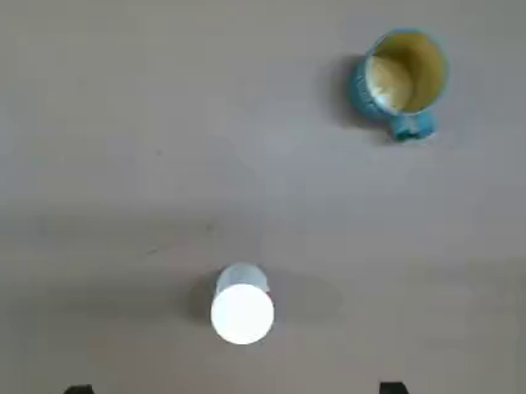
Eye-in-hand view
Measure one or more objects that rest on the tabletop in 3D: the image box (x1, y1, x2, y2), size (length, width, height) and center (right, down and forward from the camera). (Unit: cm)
1. white cylindrical bottle: [211, 262, 274, 344], [6.0, 5.3, 13.0], [-2.2, 9.9, 48.8] cm
2. blue mug: [349, 29, 448, 140], [9.6, 8.8, 8.9], [13.4, -11.7, 50.8] cm

